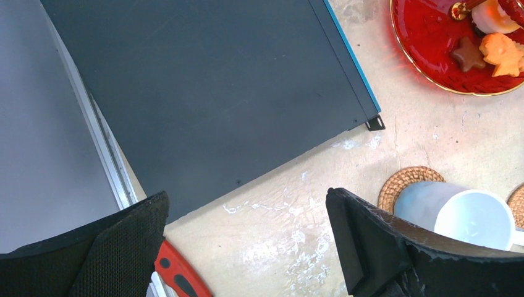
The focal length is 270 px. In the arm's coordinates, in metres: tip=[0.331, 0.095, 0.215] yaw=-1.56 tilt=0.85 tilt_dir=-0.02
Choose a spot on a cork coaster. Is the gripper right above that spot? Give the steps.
Cork coaster: at (408, 176)
Where the gripper would land: (253, 175)
Offset right in the picture ≈ 0.210 m
Offset up in the picture ≈ -0.003 m
Picture right, in the arm's axes = (cos(yaw), sin(yaw)) = (cos(-1.56), sin(-1.56)) = (0.011, -1.000)
Picture up, in the arm's axes = (-sin(yaw), cos(yaw)) = (1.000, 0.011)
Move = offset right × picture right + offset up × picture up = 0.210 × (0.011, -1.000) + (-0.003) × (1.000, 0.011) = (-0.001, -0.210) m
New position = tip + move = (0.331, 0.095) + (-0.001, -0.210) = (0.330, -0.115) m
Length of the move = √((-0.001)² + (-0.210)²) = 0.210 m
Lined up (within 0.02 m)? 0.210 ≥ 0.02, so no
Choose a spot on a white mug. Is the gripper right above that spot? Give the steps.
White mug: at (466, 215)
Where the gripper would land: (253, 175)
Offset right in the picture ≈ 0.253 m
Offset up in the picture ≈ -0.047 m
Picture right, in the arm's axes = (cos(yaw), sin(yaw)) = (cos(-1.56), sin(-1.56)) = (0.011, -1.000)
Picture up, in the arm's axes = (-sin(yaw), cos(yaw)) = (1.000, 0.011)
Move = offset right × picture right + offset up × picture up = 0.253 × (0.011, -1.000) + (-0.047) × (1.000, 0.011) = (-0.044, -0.254) m
New position = tip + move = (0.331, 0.095) + (-0.044, -0.254) = (0.287, -0.159) m
Length of the move = √((-0.044)² + (-0.254)²) = 0.258 m
Lined up (within 0.02 m)? 0.258 ≥ 0.02, so no
